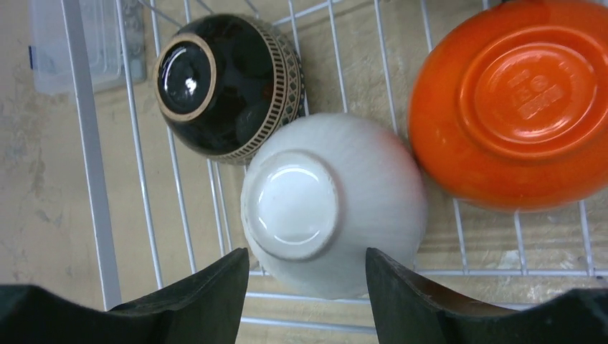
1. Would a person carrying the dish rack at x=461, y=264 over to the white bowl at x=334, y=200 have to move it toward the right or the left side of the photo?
Left
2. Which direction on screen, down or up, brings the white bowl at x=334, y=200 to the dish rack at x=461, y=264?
Down
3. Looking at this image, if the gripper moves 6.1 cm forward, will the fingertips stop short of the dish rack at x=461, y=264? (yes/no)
No
